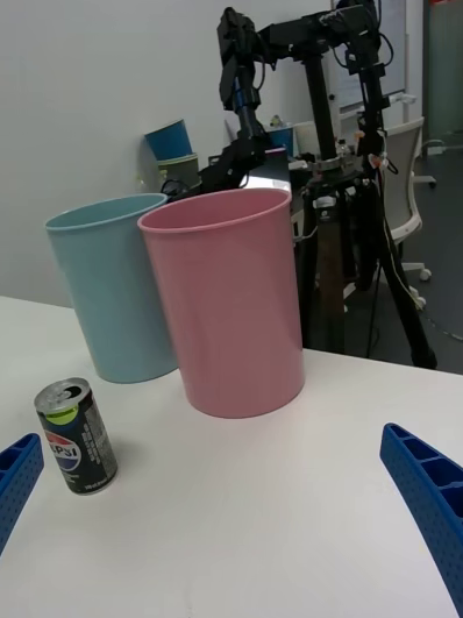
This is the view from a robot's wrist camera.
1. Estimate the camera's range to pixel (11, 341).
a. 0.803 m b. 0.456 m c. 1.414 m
a
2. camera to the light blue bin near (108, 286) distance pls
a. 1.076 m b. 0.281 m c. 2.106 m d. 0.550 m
d
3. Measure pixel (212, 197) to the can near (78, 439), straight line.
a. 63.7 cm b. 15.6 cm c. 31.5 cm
c
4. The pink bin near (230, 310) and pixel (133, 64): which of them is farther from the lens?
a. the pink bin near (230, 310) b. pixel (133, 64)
b
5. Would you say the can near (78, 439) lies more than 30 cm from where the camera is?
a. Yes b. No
a
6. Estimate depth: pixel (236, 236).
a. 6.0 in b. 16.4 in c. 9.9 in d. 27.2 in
b
